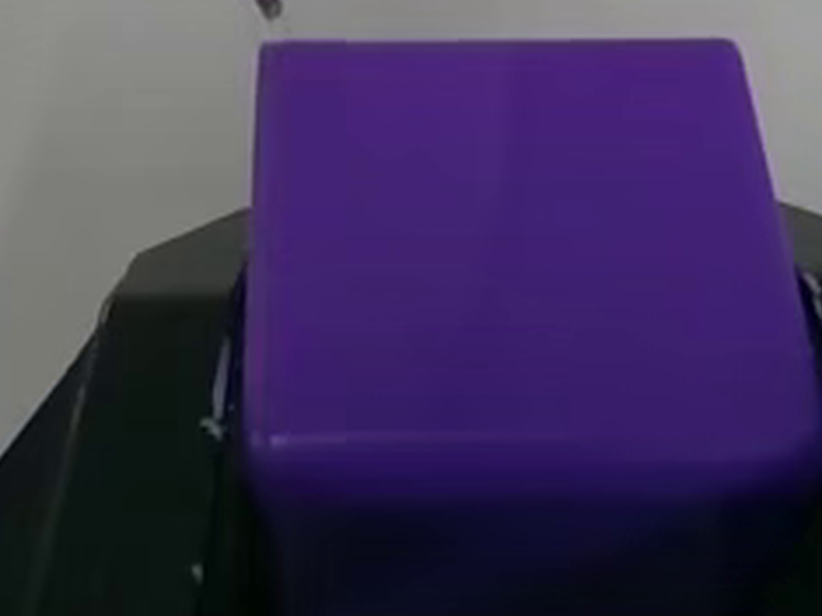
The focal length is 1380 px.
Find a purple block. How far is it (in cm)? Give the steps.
Pixel: (536, 432)
Opposite edges: (246, 355), (809, 355)
Apparent span = 809 − 246 = 563 px
Actual span ≈ 2.8 cm
Depth = focal length × actual span / apparent span = 1380 × 2.8 / 563 = 6.9 cm
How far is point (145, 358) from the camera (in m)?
0.069
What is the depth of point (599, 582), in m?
0.074
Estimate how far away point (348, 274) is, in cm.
7.1
